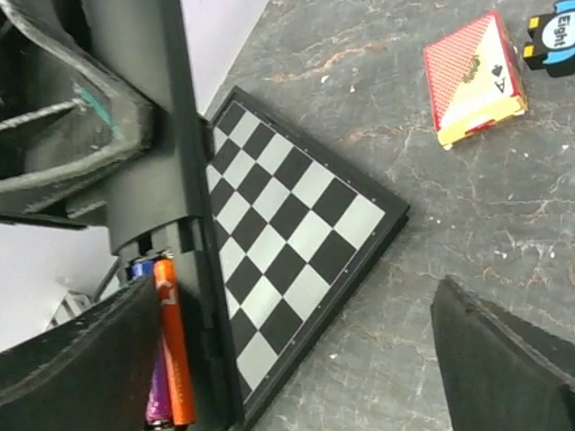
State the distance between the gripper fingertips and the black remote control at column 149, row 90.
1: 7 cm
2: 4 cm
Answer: 1
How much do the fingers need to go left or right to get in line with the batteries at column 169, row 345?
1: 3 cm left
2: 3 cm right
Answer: 1
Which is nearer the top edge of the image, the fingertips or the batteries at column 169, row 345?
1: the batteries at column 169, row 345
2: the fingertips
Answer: 2
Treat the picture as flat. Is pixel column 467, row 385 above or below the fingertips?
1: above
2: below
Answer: 2
